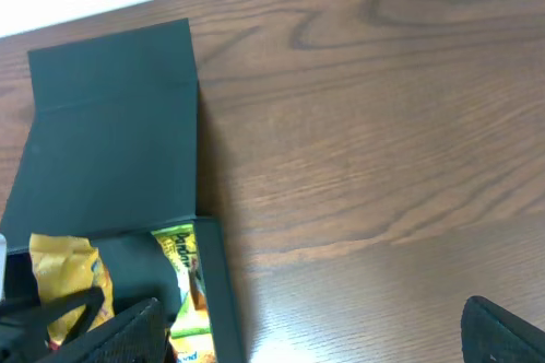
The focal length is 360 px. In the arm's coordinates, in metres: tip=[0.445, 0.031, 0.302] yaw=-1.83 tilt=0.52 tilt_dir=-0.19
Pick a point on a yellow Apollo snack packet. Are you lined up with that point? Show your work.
Yellow Apollo snack packet: pixel (69, 269)
Going straight down, the gripper lands at: (319, 249)
Offset right in the image: about -0.183 m
Offset up in the image: about -0.007 m
Image right, in the arm's axes = (cos(yaw), sin(yaw)) = (cos(-1.83), sin(-1.83)) = (-0.256, -0.967)
Image up, in the arm's axes = (-sin(yaw), cos(yaw)) = (0.967, -0.256)
Move = offset right * image right + offset up * image up = -0.183 * (-0.256, -0.967) + (-0.007) * (0.967, -0.256) = (0.040, 0.179) m
Target = tip + move = (0.445, 0.031) + (0.040, 0.179) = (0.485, 0.210) m
Length of the move = sqrt(0.040^2 + 0.179^2) = 0.183 m
Lined up (within 0.02 m)? 0.183 >= 0.02, so no
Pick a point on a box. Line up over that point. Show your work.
Box: pixel (106, 179)
Going straight down, the gripper lands at: (319, 249)
Offset right in the image: about -0.218 m
Offset up in the image: about 0.072 m
Image right, in the arm's axes = (cos(yaw), sin(yaw)) = (cos(-1.83), sin(-1.83)) = (-0.256, -0.967)
Image up, in the arm's axes = (-sin(yaw), cos(yaw)) = (0.967, -0.256)
Move = offset right * image right + offset up * image up = -0.218 * (-0.256, -0.967) + 0.072 * (0.967, -0.256) = (0.125, 0.192) m
Target = tip + move = (0.445, 0.031) + (0.125, 0.192) = (0.570, 0.223) m
Length of the move = sqrt(0.125^2 + 0.192^2) = 0.229 m
Already lined up (within 0.02 m)? 0.229 >= 0.02, so no
